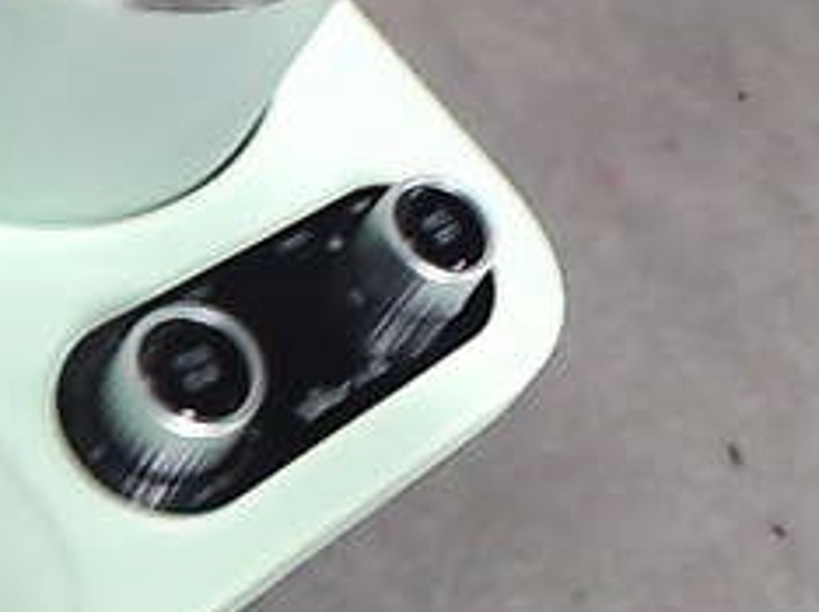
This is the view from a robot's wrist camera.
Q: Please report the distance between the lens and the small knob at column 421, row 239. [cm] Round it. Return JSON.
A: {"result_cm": 40}
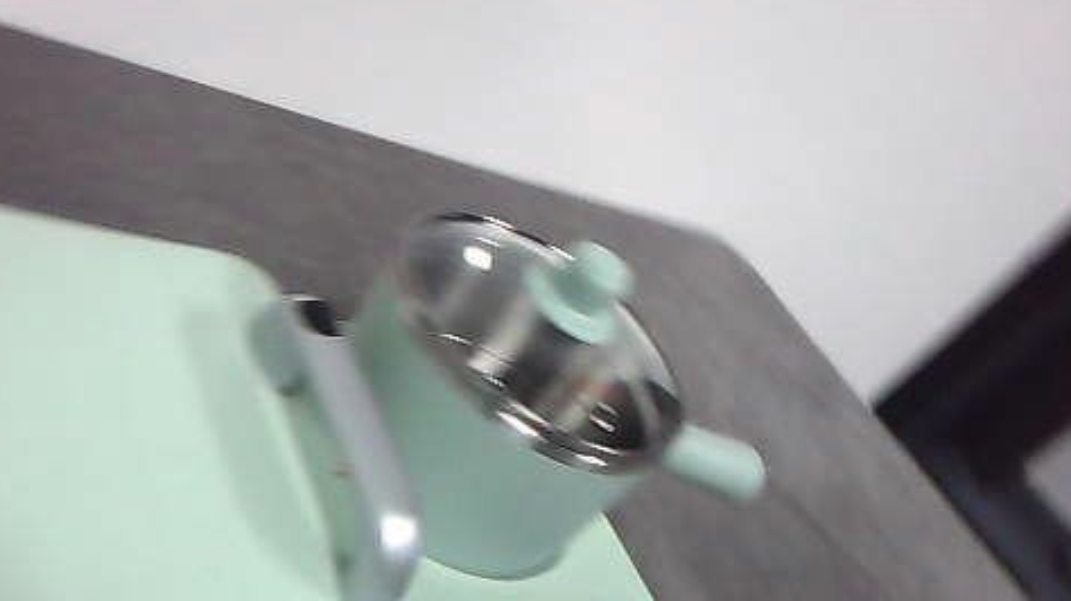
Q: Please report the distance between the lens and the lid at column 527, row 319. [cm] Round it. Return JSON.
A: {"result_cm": 46}
